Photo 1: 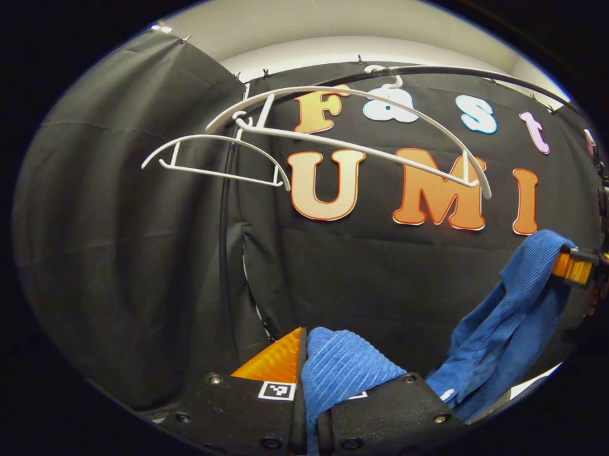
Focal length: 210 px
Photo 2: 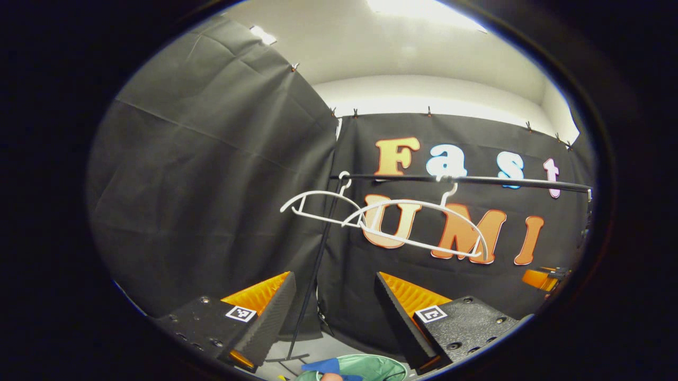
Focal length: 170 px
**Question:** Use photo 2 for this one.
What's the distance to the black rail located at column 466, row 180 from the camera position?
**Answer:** 28.9 cm.

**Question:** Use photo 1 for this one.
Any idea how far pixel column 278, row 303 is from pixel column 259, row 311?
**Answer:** roughly 12.0 cm

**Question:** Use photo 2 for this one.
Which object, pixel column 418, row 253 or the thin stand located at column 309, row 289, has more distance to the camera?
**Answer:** Farther: pixel column 418, row 253

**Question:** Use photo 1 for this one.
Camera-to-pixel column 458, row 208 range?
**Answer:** It's roughly 54.8 cm from the lens.

